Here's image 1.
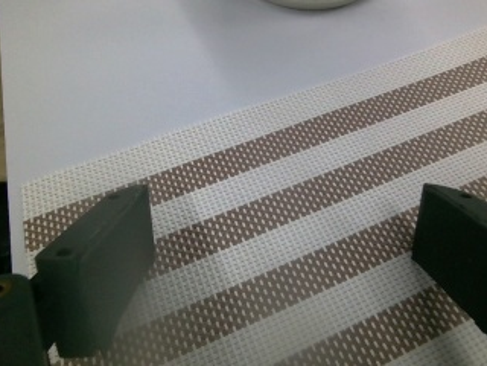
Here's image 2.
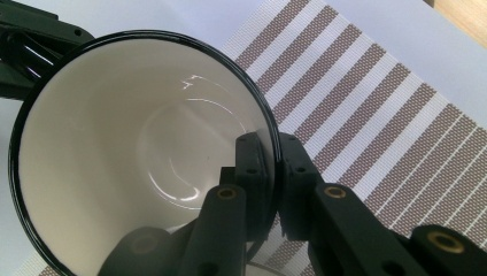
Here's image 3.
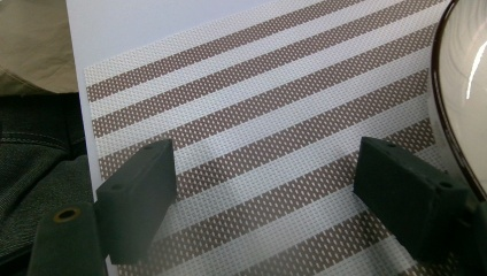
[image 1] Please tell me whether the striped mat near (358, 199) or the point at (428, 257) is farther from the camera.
the striped mat near (358, 199)

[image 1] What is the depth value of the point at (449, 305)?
9.1 centimeters

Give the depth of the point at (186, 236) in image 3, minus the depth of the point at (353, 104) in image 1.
-2.9 centimeters

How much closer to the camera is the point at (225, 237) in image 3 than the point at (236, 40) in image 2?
9.0 centimeters

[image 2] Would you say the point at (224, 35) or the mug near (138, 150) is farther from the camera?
the point at (224, 35)

